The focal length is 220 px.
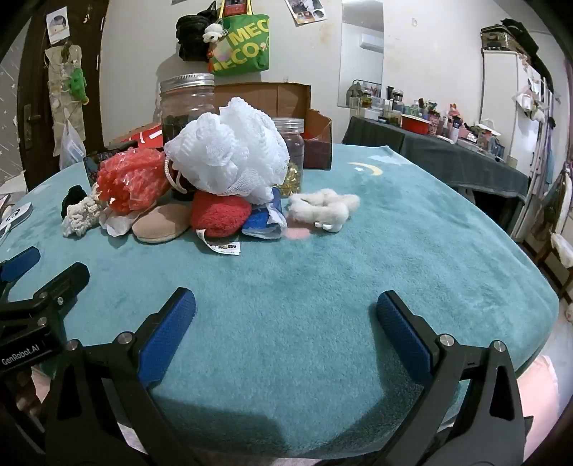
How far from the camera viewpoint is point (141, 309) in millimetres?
98

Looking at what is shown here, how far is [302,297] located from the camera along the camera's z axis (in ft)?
0.374

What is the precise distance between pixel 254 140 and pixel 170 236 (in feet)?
0.301

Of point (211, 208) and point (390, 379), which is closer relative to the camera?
point (390, 379)

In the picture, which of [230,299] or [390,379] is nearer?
[390,379]

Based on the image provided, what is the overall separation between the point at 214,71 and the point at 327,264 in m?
1.253

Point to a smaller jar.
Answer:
(292, 151)

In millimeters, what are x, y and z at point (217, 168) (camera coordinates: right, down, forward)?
(-40, -37, 127)

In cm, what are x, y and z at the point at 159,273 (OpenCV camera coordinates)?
(-7.9, 2.8, 12.2)

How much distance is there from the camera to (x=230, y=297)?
112 millimetres

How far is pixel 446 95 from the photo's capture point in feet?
3.578

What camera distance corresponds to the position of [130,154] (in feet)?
0.461

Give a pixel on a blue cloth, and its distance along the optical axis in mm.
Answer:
(260, 220), 156 mm

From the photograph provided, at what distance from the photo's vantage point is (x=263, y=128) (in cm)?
13.3

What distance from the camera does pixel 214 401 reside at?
64 millimetres

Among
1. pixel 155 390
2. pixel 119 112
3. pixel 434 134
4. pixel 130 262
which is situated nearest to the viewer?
pixel 155 390

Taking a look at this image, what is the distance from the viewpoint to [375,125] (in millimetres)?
903

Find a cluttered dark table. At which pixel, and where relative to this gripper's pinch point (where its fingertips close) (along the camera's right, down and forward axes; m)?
(430, 143), offset (0.571, -0.369, 0.555)

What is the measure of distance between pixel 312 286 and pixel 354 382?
5.9cm

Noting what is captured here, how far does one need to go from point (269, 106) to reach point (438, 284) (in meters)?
0.499
